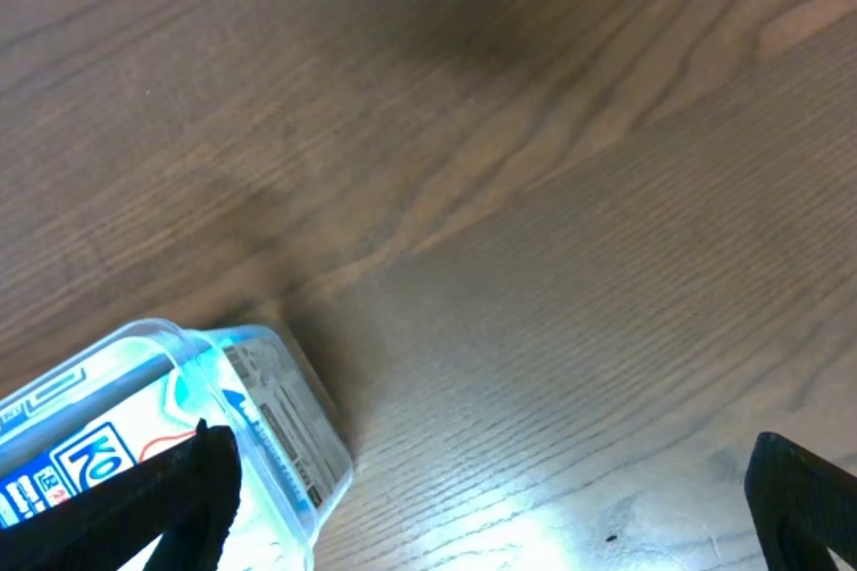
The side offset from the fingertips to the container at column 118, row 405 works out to 0.207 metres to the left.
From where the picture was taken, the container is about 0.280 metres away.
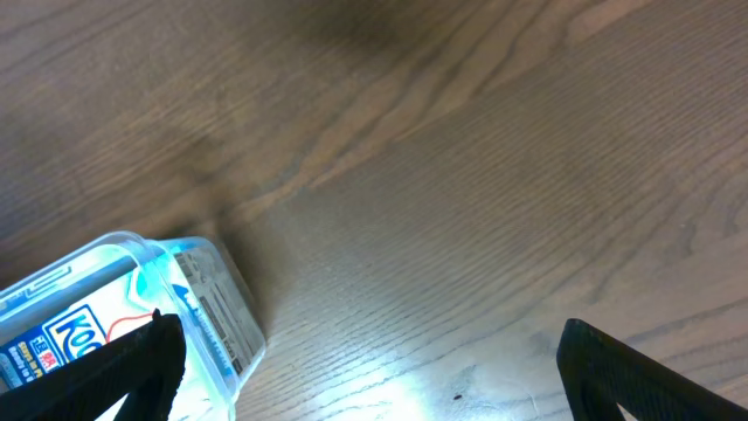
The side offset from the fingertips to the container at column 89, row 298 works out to 0.210 metres to the left.
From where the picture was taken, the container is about 0.279 metres away.
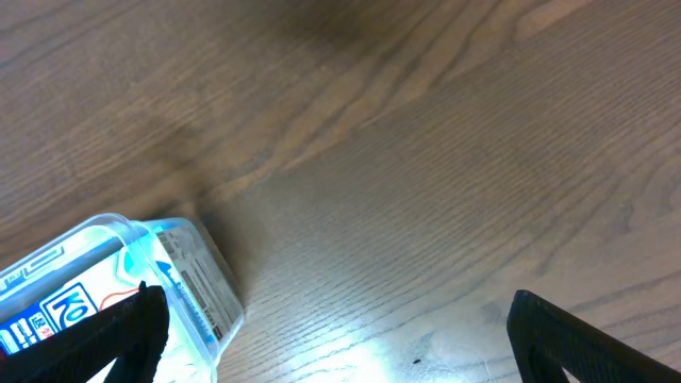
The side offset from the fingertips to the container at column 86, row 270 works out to 0.206 metres to the left.
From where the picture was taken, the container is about 0.280 metres away.
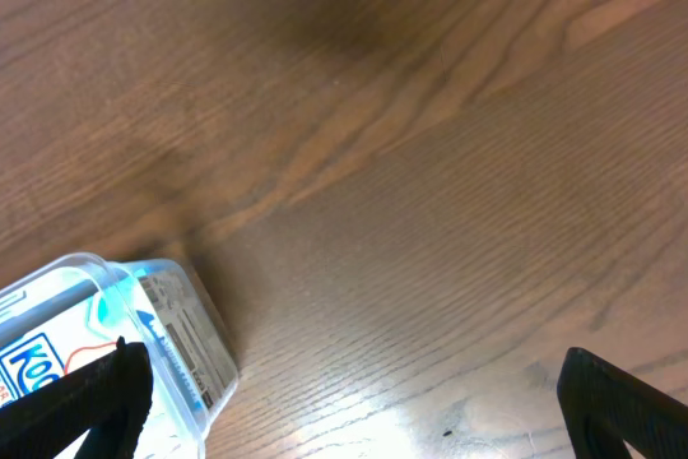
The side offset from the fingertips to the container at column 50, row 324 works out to 0.207 metres to the left.
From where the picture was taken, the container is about 0.277 metres away.
